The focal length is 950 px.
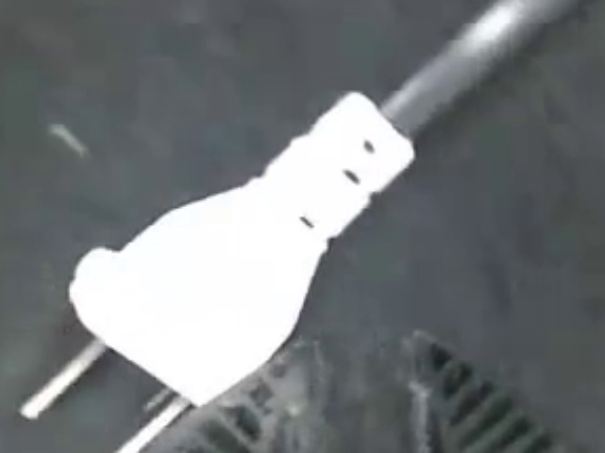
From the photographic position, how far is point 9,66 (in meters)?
0.107

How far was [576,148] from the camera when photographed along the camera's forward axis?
0.128 m

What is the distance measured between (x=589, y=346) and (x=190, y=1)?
7.5cm

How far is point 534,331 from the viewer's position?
13.5 cm

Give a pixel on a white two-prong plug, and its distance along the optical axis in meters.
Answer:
(207, 291), 0.119 meters

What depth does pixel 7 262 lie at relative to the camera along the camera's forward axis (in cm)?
11.3

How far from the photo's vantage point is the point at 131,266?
0.380 ft

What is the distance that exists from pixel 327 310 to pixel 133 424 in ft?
0.091

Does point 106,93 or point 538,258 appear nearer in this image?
point 106,93

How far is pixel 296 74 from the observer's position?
4.54 inches

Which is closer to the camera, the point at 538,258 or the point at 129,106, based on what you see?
the point at 129,106

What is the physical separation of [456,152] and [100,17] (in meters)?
0.047

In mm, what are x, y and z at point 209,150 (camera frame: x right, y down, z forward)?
(-11, -9, 115)

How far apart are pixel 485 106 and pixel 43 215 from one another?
5.6 cm

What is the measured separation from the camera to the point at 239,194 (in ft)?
0.384

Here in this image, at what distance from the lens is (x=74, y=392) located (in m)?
0.119

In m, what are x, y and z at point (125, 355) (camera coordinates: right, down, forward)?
(-0.021, 0.016, 0.119)
